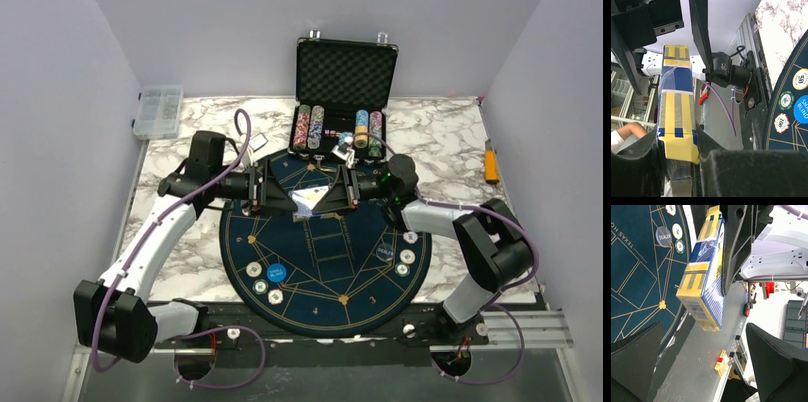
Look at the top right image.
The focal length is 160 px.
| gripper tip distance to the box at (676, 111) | 6.4 centimeters. |
